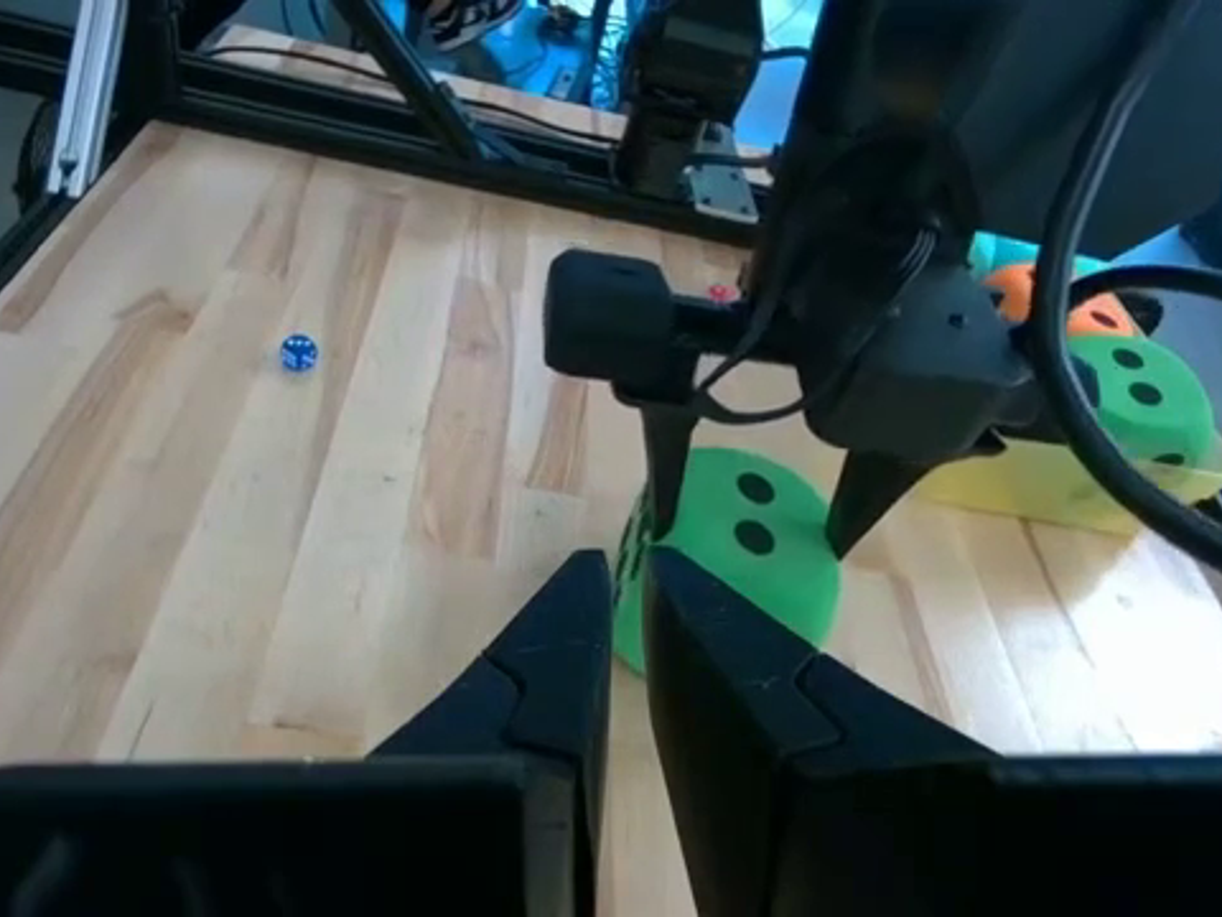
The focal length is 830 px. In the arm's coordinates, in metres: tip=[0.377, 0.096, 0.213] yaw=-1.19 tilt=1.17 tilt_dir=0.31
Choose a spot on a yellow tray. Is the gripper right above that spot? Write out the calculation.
Yellow tray: at (1034, 485)
Where the gripper would land: below the picture
Gap right in the picture ≈ 0.293 m
Gap up in the picture ≈ 0.258 m
Picture right, in the arm's axes = (cos(yaw), sin(yaw)) = (cos(-1.19), sin(-1.19)) = (0.372, -0.928)
Picture up, in the arm's axes = (-sin(yaw), cos(yaw)) = (0.928, 0.372)
Move = gap right × picture right + gap up × picture up = 0.293 × (0.372, -0.928) + 0.258 × (0.928, 0.372) = (0.348, -0.176) m
Target = tip + move = (0.377, 0.096) + (0.348, -0.176) = (0.725, -0.080) m
Distance to move = √(0.348² + (-0.176)²) = 0.390 m
Lined up (within 0.02 m)? 0.390 ≥ 0.02, so no
